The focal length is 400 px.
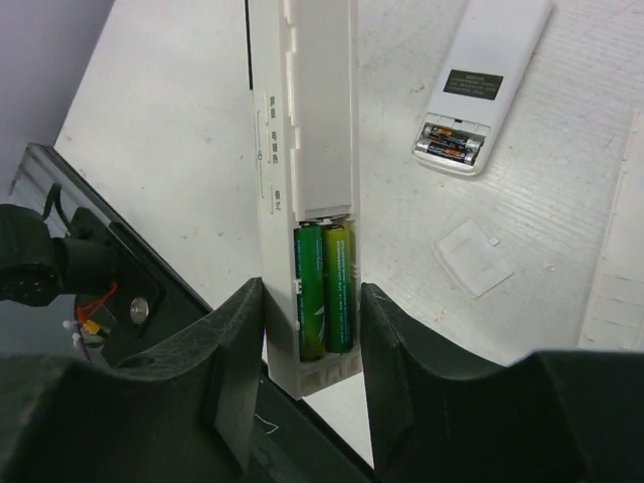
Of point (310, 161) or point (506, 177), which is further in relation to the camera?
point (506, 177)

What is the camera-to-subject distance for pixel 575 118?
0.837 feet

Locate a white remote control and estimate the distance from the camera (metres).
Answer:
[302,151], 0.113 metres

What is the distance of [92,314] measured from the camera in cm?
45.6

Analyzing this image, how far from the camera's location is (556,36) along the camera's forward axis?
0.265 m

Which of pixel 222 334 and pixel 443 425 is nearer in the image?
pixel 443 425

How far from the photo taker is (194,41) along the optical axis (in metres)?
0.448

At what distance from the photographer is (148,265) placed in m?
0.442

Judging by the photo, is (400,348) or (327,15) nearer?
(400,348)

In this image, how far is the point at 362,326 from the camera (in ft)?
0.420

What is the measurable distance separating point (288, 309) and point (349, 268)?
23 millimetres

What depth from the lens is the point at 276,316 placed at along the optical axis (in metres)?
0.128

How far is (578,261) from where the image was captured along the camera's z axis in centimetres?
24.6

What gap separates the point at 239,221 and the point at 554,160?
0.268 meters

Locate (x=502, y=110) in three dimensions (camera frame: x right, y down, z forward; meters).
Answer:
(0.123, -0.087, 0.264)

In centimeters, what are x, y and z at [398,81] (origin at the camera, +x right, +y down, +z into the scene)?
(6.4, -12.9, 31.9)

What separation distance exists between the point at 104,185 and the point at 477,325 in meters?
0.470

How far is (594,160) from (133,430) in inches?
11.40
